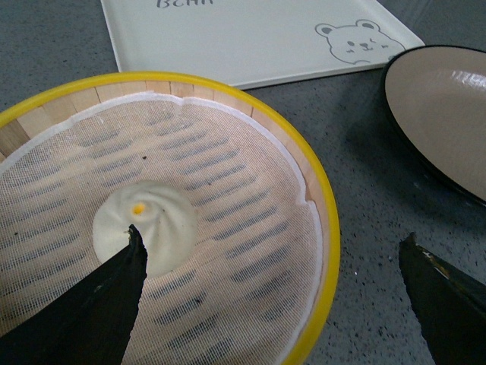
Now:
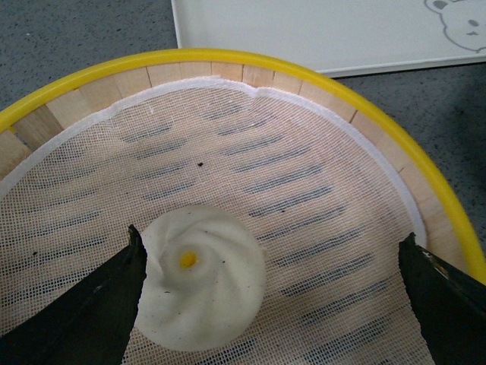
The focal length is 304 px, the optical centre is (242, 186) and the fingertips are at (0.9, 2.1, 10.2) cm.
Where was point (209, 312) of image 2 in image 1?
[156, 242]
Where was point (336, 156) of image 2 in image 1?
[246, 142]
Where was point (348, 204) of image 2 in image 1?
[256, 174]
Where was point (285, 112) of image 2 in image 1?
[206, 114]
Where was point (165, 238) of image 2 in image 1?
[121, 199]
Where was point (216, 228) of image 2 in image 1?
[157, 190]
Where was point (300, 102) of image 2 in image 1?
[215, 105]
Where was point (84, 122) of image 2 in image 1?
[47, 133]
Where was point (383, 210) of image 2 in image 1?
[281, 176]
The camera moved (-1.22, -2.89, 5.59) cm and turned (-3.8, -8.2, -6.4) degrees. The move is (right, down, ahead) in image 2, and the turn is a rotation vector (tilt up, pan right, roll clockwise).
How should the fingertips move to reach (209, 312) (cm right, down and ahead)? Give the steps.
Match in image 1: (156, 242)
Lens distortion: small
Without the rotation = (156, 242) rotated by (3.8, 8.2, 6.4) degrees = (198, 213)
Parallax in y = 213 - 312 = -99 px
Pixels from centre = 213 - 186 = 27 px
Depth = (focal length * move down - pixels from centre * move ahead) / parallax = (304 * (-2.89) - 27 * 5.59) / (-99) = (-878.56 - 150.93) / (-99) = -1029.49 / (-99) = 10.4 cm
Right of the camera = (x - centre x) * depth / focal length = (209 - 242) * 10.4 / 304 = -1.1 cm
Down from the camera = (y - centre y) * depth / focal length = (312 - 186) * 10.4 / 304 = 4.3 cm
Offset = (right, down, depth) - fingertips = (-1.1, 4.3, 10.4) - (0.9, 2.1, 10.2) = (-2.0, 2.2, 0.2) cm
Is that point where the fingertips would close? no
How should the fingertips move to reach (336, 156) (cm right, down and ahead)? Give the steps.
Match in image 1: (246, 142)
Lens distortion: small
Without the rotation = (246, 142) rotated by (3.8, 8.2, 6.4) degrees = (296, 124)
Parallax in x = 296 - 336 = -40 px
Pixels from centre = 296 - 242 = 54 px
Depth = (focal length * move right - pixels from centre * move ahead) / parallax = (304 * (-1.22) - 54 * 5.59) / (-40) = (-370.88 - 301.86) / (-40) = -672.74 / (-40) = 16.8 cm
Right of the camera = (x - centre x) * depth / focal length = (336 - 242) * 16.8 / 304 = 5.2 cm
Down from the camera = (y - centre y) * depth / focal length = (156 - 186) * 16.8 / 304 = -1.7 cm
Offset = (right, down, depth) - fingertips = (5.2, -1.7, 16.8) - (0.9, 2.1, 10.2) = (4.3, -3.8, 6.6) cm
Is that point where the fingertips would close? no
